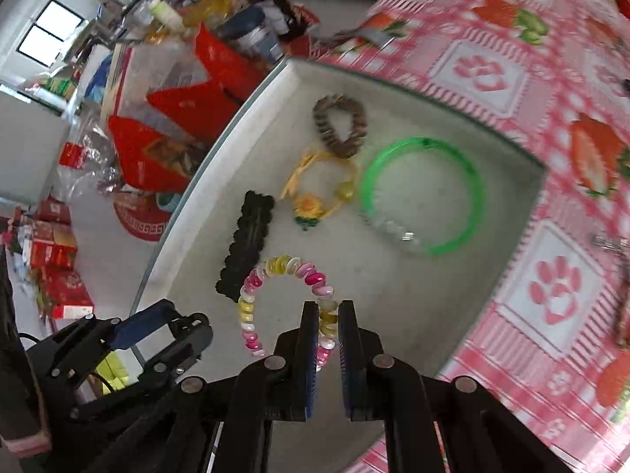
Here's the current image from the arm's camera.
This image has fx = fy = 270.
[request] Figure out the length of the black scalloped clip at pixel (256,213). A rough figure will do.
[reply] 8 centimetres
